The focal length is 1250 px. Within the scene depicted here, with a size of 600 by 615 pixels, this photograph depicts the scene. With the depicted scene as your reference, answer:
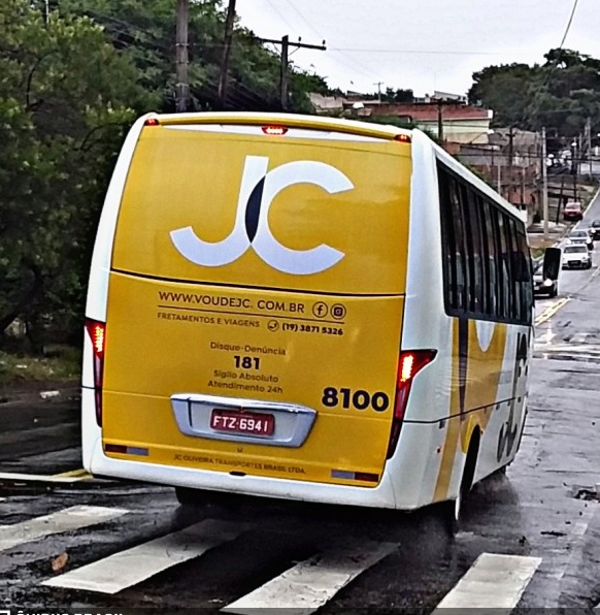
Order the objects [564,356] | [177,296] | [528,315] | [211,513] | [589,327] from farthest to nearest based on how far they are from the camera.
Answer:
1. [589,327]
2. [564,356]
3. [528,315]
4. [211,513]
5. [177,296]

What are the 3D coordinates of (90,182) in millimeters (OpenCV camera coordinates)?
(-4115, -2457, 24569)

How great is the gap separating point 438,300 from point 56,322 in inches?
881

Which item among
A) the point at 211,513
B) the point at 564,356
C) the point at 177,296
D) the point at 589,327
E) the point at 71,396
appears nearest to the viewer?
the point at 177,296

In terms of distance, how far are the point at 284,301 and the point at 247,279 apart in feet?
0.93

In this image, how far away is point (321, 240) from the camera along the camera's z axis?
807 cm

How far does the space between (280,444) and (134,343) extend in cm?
119

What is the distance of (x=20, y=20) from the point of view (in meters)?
24.8

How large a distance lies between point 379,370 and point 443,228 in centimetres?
123

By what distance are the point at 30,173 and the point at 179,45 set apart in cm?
534

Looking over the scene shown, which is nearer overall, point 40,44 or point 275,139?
point 275,139

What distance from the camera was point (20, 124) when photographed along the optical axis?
22207 mm

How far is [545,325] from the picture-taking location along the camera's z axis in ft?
141

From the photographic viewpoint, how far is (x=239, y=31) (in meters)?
62.1

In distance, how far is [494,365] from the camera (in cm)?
1108

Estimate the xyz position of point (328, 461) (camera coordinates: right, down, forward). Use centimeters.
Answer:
(18, 98, 798)

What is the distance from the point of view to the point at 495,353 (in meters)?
11.0

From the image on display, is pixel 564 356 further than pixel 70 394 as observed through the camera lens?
Yes

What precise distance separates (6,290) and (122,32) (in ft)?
107

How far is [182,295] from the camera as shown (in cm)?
820

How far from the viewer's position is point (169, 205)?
831 centimetres

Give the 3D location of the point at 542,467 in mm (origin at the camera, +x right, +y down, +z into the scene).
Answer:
(2901, 1915, 14976)

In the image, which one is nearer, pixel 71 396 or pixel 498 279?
pixel 498 279
